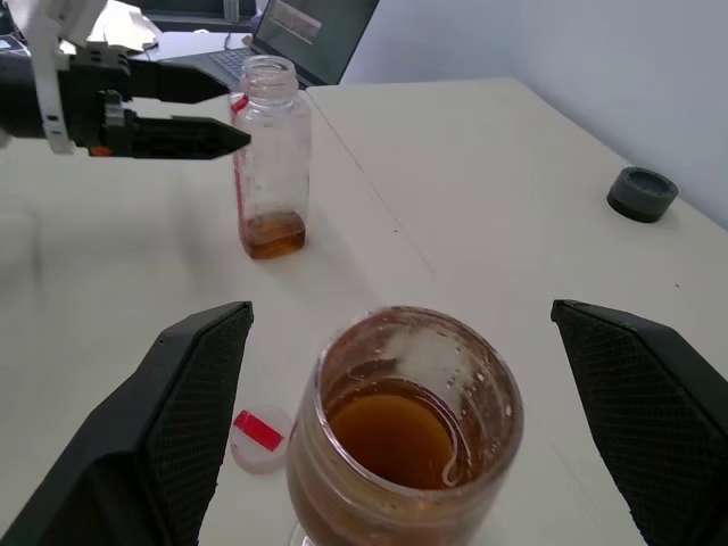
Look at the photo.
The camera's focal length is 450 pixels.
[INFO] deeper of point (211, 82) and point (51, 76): point (211, 82)
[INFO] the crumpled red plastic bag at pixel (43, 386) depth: can't see any crumpled red plastic bag
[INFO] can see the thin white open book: false
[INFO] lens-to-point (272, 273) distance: 0.389m
